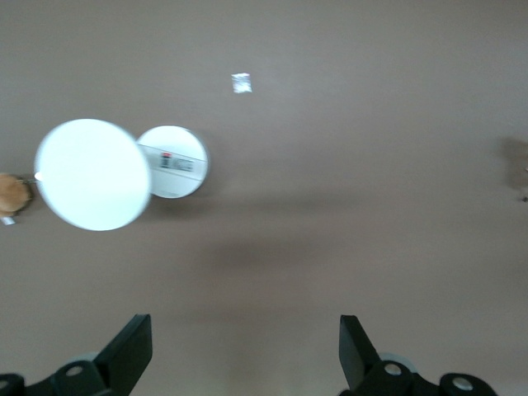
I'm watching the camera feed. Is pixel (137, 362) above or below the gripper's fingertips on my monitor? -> In the picture, pixel (137, 362) is below the gripper's fingertips.
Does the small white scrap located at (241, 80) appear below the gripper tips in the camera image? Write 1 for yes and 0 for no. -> 0.
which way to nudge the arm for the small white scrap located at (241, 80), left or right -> Pretty sure it's left.
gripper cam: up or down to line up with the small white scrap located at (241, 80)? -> Nudge it up.
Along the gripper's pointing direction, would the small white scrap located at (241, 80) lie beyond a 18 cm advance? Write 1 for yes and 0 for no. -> 1
